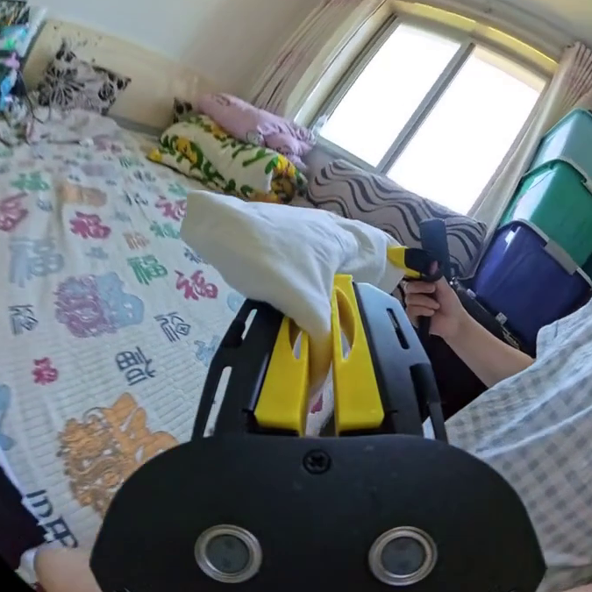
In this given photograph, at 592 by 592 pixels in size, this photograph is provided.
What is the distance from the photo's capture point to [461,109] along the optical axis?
47.44 inches

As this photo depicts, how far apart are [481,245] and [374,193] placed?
0.640 metres

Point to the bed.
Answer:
(74, 260)

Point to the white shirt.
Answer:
[272, 252]

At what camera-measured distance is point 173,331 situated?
0.508m

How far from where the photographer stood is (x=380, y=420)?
62 millimetres

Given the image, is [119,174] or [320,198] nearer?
[119,174]

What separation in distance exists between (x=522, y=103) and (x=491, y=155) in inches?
22.95

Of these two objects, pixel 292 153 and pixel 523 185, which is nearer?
pixel 523 185

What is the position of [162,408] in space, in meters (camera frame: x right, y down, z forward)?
(-0.227, 0.191, 0.367)

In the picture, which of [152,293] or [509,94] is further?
[509,94]

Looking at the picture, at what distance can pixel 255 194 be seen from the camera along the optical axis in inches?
52.12

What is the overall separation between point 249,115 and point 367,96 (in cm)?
113.3

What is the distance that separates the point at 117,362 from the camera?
0.381 metres

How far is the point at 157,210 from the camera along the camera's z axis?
2.719ft

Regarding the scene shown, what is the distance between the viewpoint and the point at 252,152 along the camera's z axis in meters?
1.253

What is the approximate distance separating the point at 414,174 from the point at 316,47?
4.647ft

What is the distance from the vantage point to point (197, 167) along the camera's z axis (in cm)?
130.5

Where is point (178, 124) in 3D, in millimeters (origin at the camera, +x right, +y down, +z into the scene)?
(-840, -1118, 1324)
